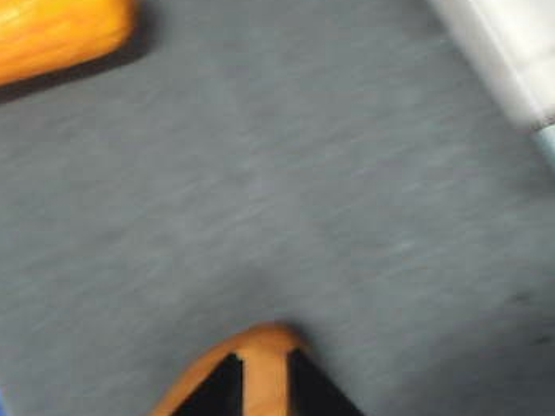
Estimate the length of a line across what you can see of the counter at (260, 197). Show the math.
True size: about 29.4 cm
Opposite edges: (5, 402), (451, 44)
Apparent size = sqrt((451 - 5)^2 + (402 - 44)^2) = 572 px
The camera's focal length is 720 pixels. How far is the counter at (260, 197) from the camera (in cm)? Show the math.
Depth = focal length * true size / apparent size = 720 * 29.4 / 572 = 37.0 cm
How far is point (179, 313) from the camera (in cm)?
35.1
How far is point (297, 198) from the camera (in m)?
0.37
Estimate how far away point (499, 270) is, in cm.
37.7
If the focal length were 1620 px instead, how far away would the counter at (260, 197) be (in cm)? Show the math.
Depth = focal length * true size / apparent size = 1620 * 29.4 / 572 = 83.3 cm
